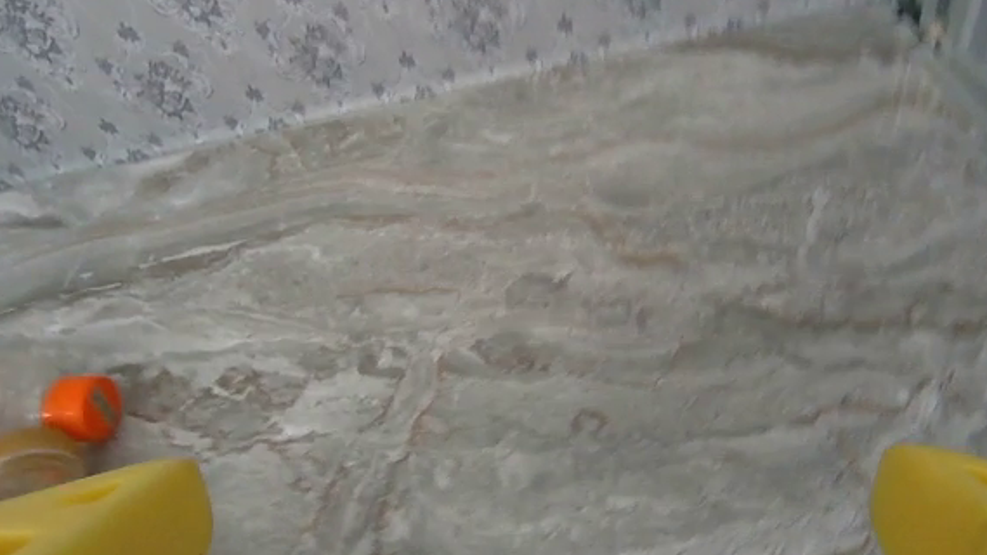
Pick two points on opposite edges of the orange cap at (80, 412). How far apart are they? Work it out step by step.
Physical span ≈ 2.9 cm
Edge pixels: (80, 375), (80, 441)
Span in the image = 441 − 375 = 66 px
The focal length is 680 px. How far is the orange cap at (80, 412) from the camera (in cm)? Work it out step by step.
Distance from the camera = focal length × physical span / span in the image = 680 × 2.9 / 66 = 29.9 cm
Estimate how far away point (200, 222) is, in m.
0.424
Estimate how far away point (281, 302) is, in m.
0.363
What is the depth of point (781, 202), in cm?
34.5
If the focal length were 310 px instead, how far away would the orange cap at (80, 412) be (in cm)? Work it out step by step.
Distance from the camera = focal length × physical span / span in the image = 310 × 2.9 / 66 = 13.6 cm
